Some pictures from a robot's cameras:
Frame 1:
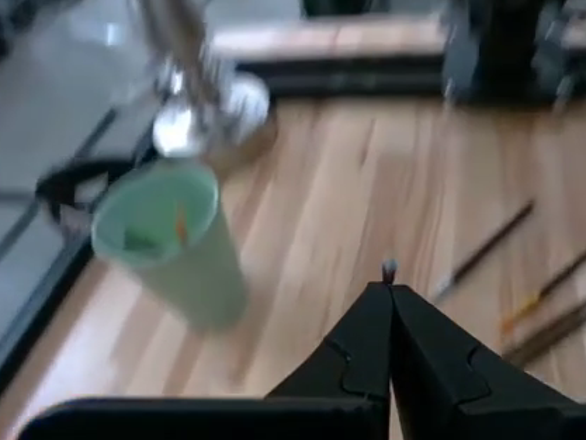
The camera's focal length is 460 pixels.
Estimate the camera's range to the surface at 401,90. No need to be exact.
491 millimeters.
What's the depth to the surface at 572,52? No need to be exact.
444 millimeters.
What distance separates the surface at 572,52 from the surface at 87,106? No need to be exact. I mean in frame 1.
2449 millimeters.
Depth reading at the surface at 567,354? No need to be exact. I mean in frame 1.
273 millimeters.
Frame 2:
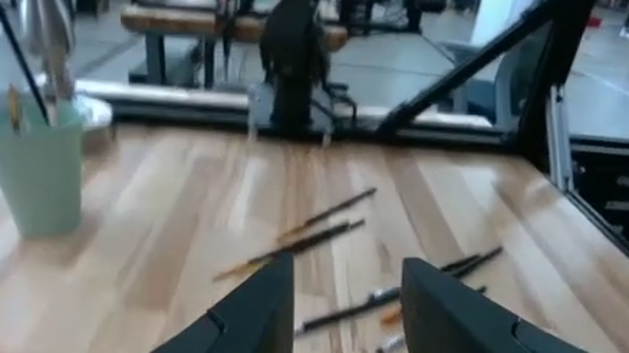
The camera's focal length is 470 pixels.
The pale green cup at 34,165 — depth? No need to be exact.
386 millimeters.
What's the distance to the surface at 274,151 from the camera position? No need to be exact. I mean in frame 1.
488 millimeters.
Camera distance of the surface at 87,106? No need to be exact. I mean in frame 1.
2466 millimeters.
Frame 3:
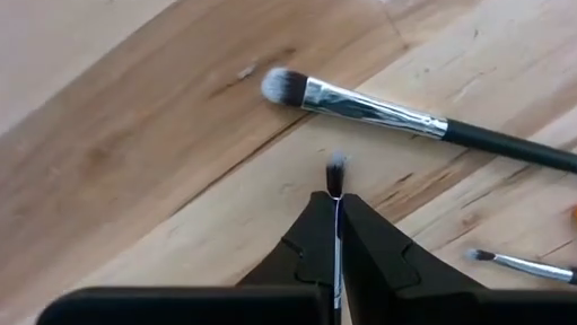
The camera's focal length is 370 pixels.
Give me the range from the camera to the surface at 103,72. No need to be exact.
108 millimeters.
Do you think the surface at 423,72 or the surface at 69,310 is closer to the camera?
The surface at 69,310.
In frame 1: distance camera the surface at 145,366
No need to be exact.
349 millimeters.
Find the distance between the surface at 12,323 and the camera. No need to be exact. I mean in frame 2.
327 millimeters.
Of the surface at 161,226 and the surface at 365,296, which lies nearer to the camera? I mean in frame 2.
The surface at 365,296.
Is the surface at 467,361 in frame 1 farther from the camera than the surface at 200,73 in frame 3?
No.
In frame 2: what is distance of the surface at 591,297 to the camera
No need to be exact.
427 millimeters.
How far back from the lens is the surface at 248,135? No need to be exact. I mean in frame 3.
117 millimeters.
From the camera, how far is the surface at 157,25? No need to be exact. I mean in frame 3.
105 millimeters.
